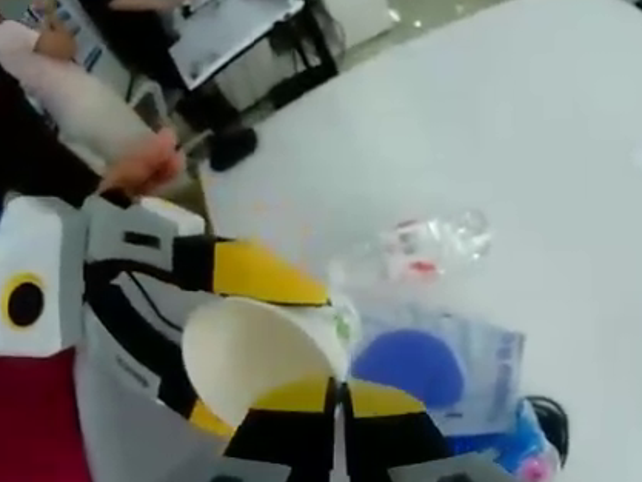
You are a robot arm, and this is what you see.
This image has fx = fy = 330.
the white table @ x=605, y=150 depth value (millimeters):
309
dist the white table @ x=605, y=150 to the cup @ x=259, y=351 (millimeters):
484
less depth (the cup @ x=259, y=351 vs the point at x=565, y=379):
cup @ x=259, y=351
